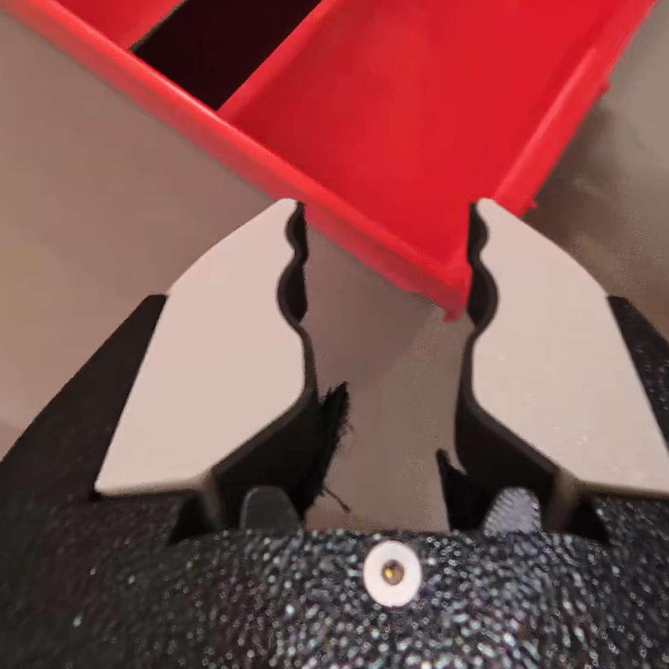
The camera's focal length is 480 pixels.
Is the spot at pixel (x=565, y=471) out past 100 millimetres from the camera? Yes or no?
no

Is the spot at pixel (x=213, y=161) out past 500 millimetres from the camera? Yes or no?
no

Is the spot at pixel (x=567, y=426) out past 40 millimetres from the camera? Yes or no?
yes

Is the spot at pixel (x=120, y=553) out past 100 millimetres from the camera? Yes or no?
no

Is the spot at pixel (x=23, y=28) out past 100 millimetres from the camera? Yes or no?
yes

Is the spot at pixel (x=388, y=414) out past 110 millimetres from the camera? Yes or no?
yes

